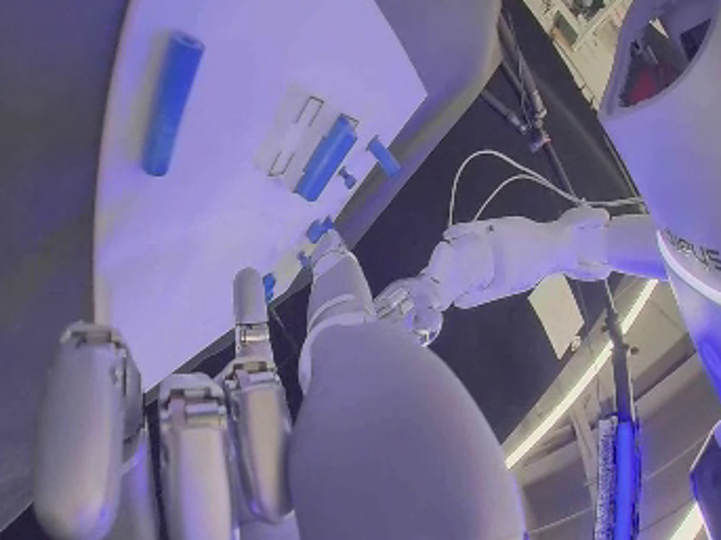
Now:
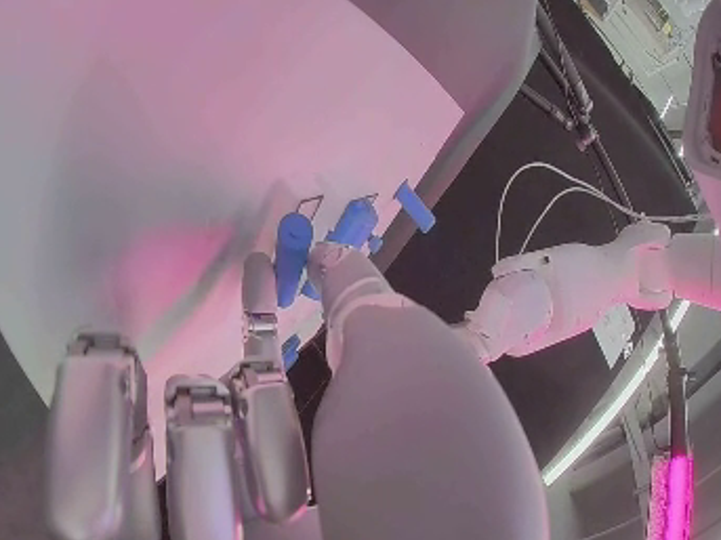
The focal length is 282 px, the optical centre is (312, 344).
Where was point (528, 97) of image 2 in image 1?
[488, 102]
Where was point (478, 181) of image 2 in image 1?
[439, 172]
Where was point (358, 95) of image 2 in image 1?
[356, 45]
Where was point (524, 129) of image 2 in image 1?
[482, 130]
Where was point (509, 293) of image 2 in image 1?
[457, 252]
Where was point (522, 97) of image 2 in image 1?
[482, 102]
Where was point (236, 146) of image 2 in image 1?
[289, 46]
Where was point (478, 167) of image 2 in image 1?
[440, 159]
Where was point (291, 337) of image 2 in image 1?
[270, 271]
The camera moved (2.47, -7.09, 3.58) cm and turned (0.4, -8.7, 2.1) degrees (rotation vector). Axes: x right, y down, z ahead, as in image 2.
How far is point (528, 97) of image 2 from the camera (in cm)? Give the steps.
Same point in image 1: (488, 102)
Lens distortion: too large to triangulate
Estimated depth ≈ 46.1 cm
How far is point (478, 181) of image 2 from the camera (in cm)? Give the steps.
Same point in image 1: (439, 172)
Lens distortion: too large to triangulate
Estimated depth ≈ 62.4 cm
